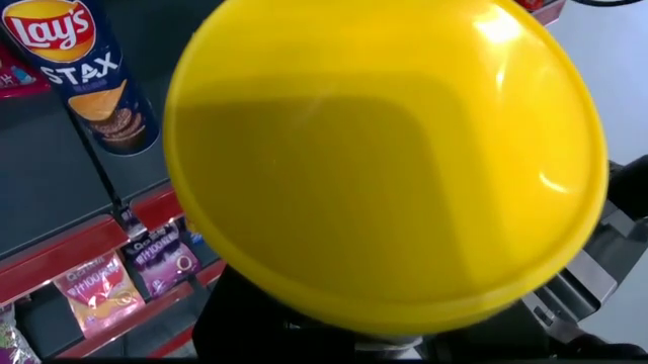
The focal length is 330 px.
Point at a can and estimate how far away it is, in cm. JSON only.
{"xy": [59, 28], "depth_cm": 22.0}
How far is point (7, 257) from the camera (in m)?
0.30
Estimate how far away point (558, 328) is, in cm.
42.5
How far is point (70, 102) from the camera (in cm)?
28.0
